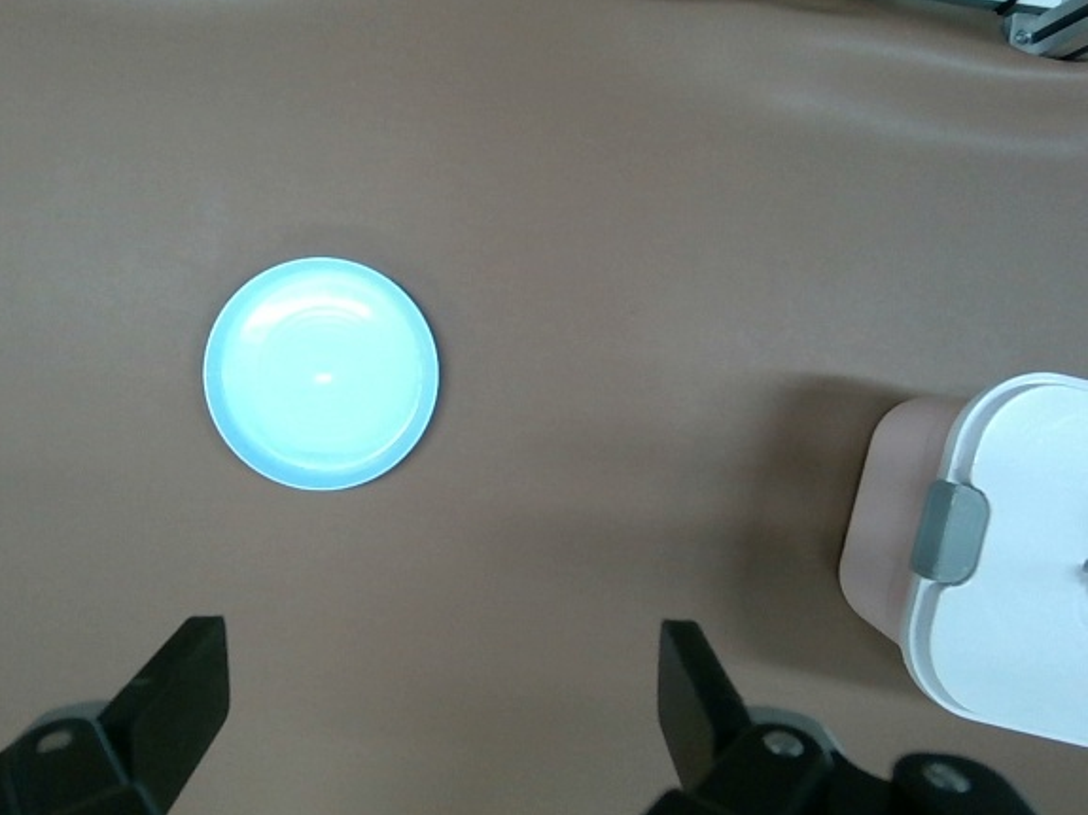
Give me the depth of the light blue plate. Give it in m. Digits only. -> 0.591
Quick check: width of the light blue plate in m? Digits only. -> 0.184
